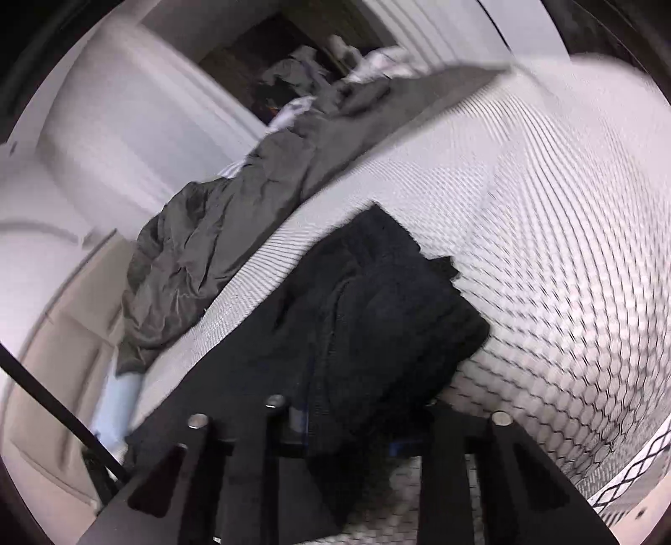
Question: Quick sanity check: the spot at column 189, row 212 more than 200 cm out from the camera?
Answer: No.

